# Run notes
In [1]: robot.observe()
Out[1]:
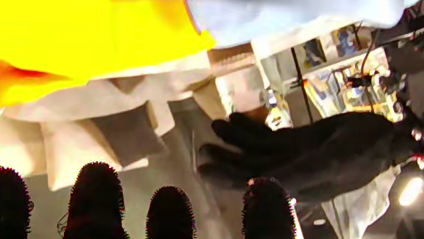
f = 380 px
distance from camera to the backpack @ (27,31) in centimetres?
I'd estimate 24.1 centimetres.
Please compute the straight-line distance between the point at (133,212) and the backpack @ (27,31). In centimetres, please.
About 74.6 centimetres, straight-line.
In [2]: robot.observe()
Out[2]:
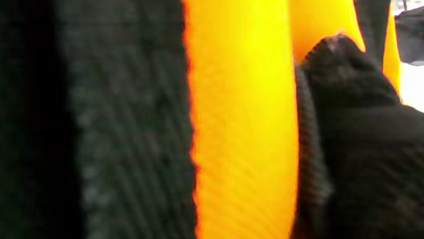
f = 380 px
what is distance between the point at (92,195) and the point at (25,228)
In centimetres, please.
Straight line: 1.0 centimetres.
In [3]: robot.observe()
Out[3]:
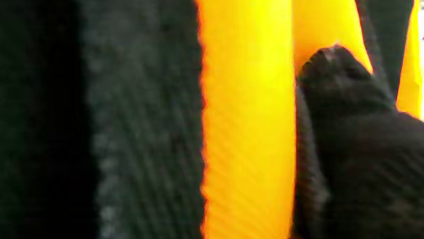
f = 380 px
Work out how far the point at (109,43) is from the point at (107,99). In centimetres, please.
Approximately 1.1 centimetres.
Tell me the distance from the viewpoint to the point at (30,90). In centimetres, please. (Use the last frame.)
Close to 7.1 centimetres.
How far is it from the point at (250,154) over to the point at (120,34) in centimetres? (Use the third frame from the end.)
Around 19.8 centimetres, point to point.
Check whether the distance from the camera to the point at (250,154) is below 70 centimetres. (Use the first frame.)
Yes.
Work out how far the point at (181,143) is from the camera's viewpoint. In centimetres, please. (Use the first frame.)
It's 119.0 centimetres away.
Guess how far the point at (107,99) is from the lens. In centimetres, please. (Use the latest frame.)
About 7.0 centimetres.
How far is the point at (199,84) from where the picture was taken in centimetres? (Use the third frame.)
Roughly 7.5 centimetres.
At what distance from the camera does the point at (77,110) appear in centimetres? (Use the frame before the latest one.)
Depth: 4.9 centimetres.
